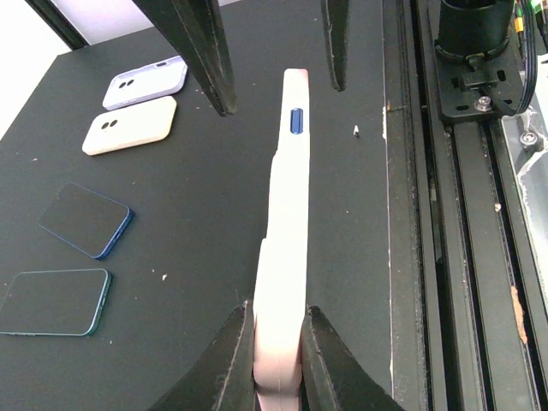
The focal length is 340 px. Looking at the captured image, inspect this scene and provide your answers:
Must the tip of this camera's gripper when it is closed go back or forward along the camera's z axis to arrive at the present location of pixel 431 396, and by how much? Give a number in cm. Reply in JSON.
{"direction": "forward", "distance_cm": 12.9}

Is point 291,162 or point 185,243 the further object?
point 185,243

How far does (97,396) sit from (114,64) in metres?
0.562

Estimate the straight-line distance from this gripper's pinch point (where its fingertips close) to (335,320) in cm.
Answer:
19.0

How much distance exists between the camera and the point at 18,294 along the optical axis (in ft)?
1.326

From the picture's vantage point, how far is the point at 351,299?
273 mm

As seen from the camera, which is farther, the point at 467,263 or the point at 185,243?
the point at 185,243

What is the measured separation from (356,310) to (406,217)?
92 millimetres

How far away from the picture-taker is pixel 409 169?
314 mm

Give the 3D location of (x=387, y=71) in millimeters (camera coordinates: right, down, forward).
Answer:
(130, -158, 386)

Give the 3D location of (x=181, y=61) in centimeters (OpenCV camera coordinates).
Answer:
(-14.9, -23.5, 53.5)

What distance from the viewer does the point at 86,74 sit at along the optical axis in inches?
25.37

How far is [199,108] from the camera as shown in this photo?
0.469m

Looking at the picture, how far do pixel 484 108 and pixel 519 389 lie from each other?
0.230m

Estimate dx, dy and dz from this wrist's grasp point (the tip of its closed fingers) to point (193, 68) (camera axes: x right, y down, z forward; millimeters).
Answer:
(-34, -91, 42)

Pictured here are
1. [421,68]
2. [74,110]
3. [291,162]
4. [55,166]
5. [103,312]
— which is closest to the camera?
[291,162]

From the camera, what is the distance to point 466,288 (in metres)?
0.249

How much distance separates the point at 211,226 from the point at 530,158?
0.299m

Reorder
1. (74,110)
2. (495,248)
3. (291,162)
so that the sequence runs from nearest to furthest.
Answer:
(291,162) → (495,248) → (74,110)

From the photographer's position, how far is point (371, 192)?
31.5cm

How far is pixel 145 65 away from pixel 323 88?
0.352 m

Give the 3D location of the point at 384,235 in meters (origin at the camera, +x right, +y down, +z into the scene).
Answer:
(0.095, 0.024, 0.291)

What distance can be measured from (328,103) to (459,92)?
0.135m

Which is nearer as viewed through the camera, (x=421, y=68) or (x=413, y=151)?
(x=413, y=151)

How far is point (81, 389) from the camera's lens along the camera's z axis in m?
0.314

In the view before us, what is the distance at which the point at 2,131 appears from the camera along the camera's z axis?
2.132 ft

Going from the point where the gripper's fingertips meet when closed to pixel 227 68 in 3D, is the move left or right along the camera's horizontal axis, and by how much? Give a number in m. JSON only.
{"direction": "left", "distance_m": 0.023}
